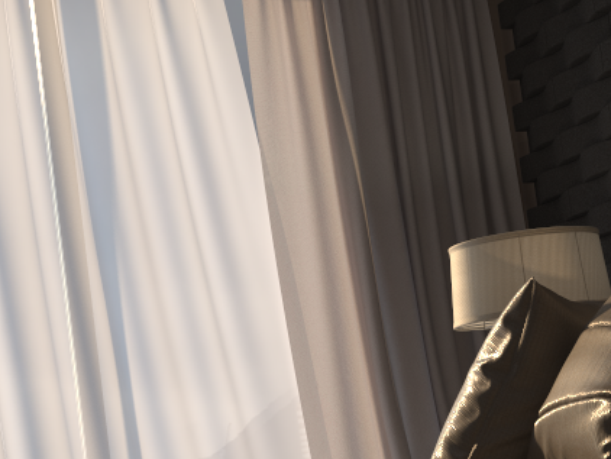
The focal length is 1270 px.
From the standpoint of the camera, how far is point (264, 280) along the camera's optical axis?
14.8ft

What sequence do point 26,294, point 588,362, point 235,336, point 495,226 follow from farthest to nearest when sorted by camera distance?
point 495,226, point 235,336, point 26,294, point 588,362

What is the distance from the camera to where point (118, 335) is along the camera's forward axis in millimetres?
4338

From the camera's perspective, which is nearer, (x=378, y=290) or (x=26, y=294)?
(x=26, y=294)

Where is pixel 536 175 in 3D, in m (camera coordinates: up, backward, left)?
(0.20, -4.69, -0.84)

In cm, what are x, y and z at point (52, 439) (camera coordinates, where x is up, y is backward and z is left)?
(-64, -411, 75)

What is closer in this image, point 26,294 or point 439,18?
point 26,294

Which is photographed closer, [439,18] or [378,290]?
[378,290]

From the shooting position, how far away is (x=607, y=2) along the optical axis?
4.01 metres

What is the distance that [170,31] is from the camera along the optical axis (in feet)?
15.0

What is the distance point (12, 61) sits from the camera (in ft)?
14.3

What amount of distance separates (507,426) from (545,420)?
0.17 metres

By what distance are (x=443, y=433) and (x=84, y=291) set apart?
2.13 metres

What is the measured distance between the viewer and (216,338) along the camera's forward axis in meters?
4.39

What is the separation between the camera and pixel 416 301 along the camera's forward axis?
4601mm

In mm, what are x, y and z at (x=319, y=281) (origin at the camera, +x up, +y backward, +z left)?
(-182, -4555, -49)

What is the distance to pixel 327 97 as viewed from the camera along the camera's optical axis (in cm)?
467

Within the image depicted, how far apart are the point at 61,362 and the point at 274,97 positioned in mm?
1145

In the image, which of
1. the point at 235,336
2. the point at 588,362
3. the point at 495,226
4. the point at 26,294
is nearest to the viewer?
the point at 588,362

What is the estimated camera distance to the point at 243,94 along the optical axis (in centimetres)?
461

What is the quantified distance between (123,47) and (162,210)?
56 cm

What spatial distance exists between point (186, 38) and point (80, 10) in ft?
1.11

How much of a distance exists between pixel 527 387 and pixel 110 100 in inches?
98.6
